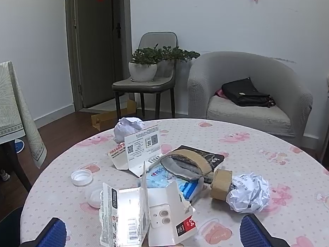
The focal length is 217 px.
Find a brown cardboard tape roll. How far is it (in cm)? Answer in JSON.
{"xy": [221, 188], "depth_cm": 22.7}
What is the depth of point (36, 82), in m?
1.944
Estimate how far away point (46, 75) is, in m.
2.023
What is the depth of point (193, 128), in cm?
47.1
